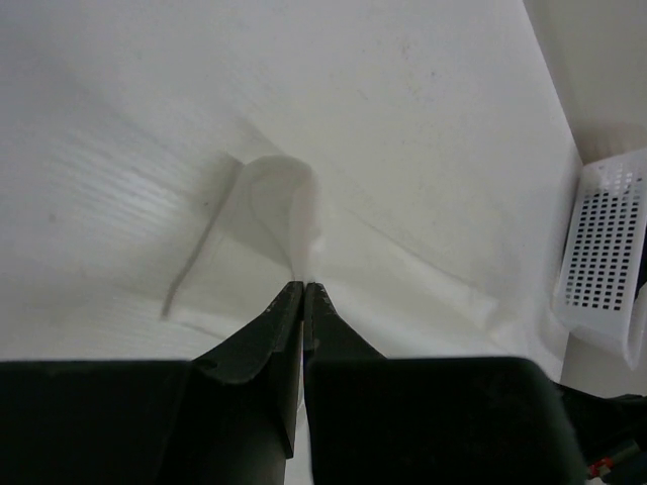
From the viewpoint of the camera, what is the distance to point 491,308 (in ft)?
1.54

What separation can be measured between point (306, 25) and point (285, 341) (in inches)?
8.37

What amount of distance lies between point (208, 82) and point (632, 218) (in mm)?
659

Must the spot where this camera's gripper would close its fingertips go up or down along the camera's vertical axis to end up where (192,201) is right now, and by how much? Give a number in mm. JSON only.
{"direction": "up", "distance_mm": 40}

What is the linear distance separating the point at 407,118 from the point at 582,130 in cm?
51.5

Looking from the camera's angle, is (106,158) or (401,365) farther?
(106,158)

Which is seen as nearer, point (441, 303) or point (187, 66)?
point (187, 66)

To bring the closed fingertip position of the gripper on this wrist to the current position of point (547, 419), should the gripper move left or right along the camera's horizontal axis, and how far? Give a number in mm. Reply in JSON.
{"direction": "right", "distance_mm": 23}

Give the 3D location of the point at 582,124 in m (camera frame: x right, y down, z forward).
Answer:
(0.442, -0.205, 0.646)

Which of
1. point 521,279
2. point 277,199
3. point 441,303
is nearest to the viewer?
point 277,199

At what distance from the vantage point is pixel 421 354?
363 mm

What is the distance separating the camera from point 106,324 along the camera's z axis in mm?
173

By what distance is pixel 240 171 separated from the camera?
0.21 m

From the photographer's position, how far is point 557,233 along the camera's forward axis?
0.63 m

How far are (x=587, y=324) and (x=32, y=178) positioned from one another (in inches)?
27.50

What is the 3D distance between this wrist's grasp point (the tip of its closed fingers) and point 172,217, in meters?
0.08

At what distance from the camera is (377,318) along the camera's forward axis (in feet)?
1.02

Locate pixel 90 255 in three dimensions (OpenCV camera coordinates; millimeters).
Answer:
(-96, 3, 166)

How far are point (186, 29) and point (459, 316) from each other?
354mm

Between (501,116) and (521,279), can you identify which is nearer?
(501,116)

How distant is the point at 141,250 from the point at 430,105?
0.27 metres

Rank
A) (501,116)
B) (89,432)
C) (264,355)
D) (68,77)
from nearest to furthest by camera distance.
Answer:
1. (89,432)
2. (264,355)
3. (68,77)
4. (501,116)

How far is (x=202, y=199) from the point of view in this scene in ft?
0.65

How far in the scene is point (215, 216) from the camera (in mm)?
205

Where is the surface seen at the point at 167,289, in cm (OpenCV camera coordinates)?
(-7.2, 2.0, 19.1)

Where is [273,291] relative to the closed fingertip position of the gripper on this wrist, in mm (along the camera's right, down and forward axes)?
(-21, 9, 87)

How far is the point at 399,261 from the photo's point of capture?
32.5 cm
